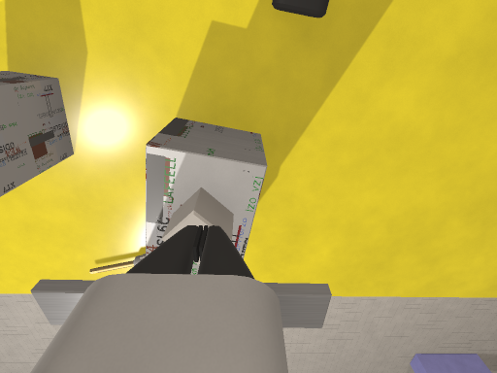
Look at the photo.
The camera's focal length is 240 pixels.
Along the gripper's pointing direction, the cube located at (200, 215) lies ahead of the fingertips by 1.4 cm.
The arm's lateral step to align the jaws with the cube located at (200, 215) is 0.4 cm left.
Lining my fingers up with pixel (97, 43) takes a sideways move of 9.9 cm left.
Only counting the approach direction, the box located at (206, 167) is forward of the fingertip plane by 4.5 cm.
To bring the fingertips to pixel (319, 147), the gripper must move 9.7 cm right, 0.5 cm up and 12.6 cm forward.
Viewed through the wrist-mounted camera, the cube located at (200, 215) is displaced vertically from the gripper's boresight by 0.2 cm up.
